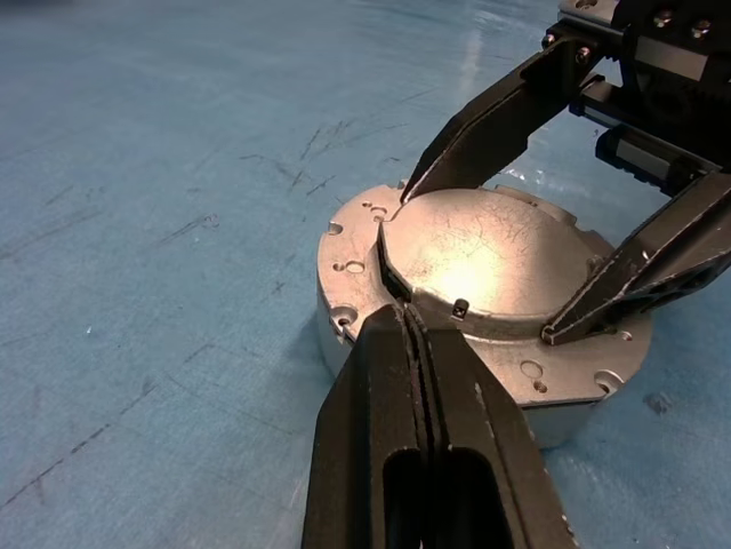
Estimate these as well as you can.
larger camera distance point (160, 316) or point (539, 343) - point (160, 316)
larger camera distance point (30, 122) or the lid located at (487, 259) - point (30, 122)
larger camera distance point (142, 407) or point (294, 160) - point (294, 160)
larger camera distance point (185, 180) or point (190, 108) - point (190, 108)
the lid located at (487, 259) to point (30, 122) straight line - 0.252 m
point-to-point distance point (190, 108)–point (539, 343) - 0.243 m
